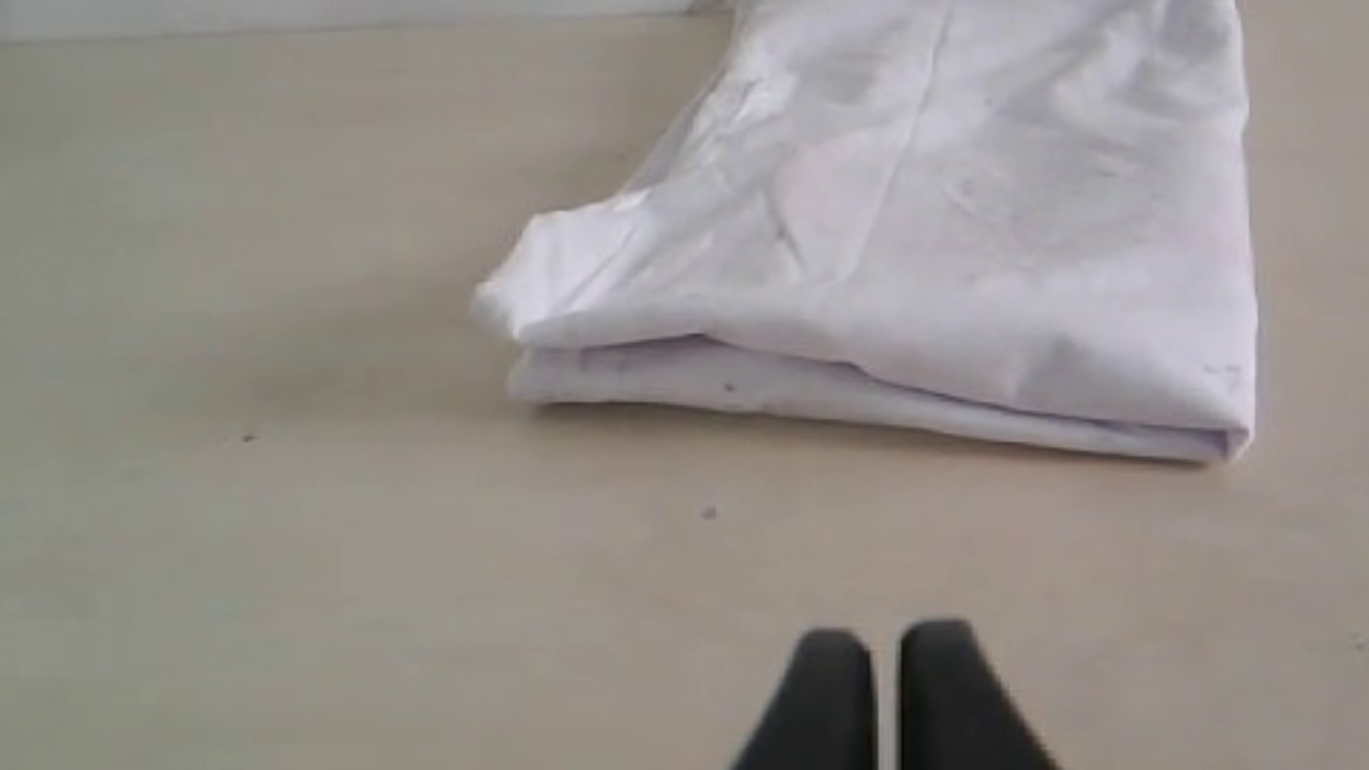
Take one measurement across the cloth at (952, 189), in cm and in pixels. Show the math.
True span ≈ 22.4 cm
Opposite edges: (626, 189), (1244, 189)
Span in the image = 1244 − 626 = 618 px
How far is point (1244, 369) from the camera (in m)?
0.39
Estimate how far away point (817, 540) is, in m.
0.39
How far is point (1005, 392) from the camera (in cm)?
39.5
